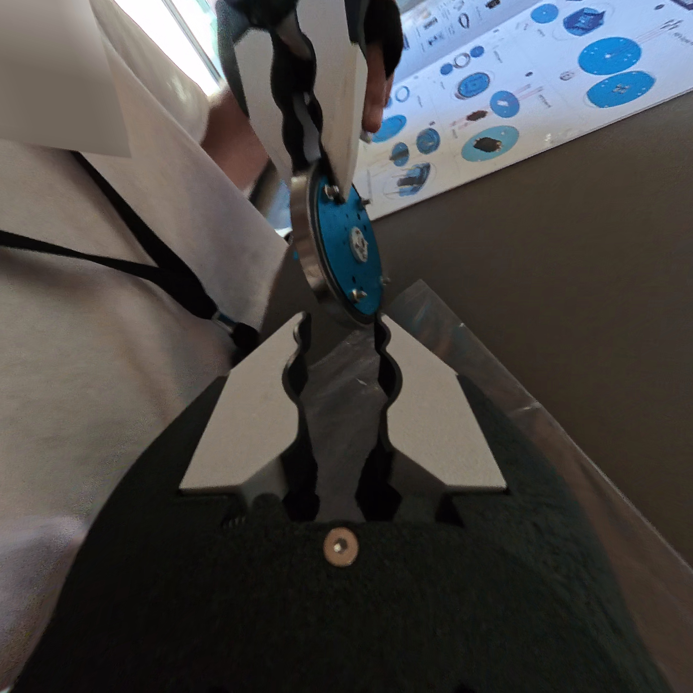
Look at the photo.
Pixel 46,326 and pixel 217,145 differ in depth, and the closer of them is pixel 46,326.
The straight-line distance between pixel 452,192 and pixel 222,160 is 0.29 metres.
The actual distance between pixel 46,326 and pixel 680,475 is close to 0.28 metres.
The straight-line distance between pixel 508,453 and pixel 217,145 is 0.42 metres.
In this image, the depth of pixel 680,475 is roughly 0.11 metres.
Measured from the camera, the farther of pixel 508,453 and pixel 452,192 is pixel 452,192.
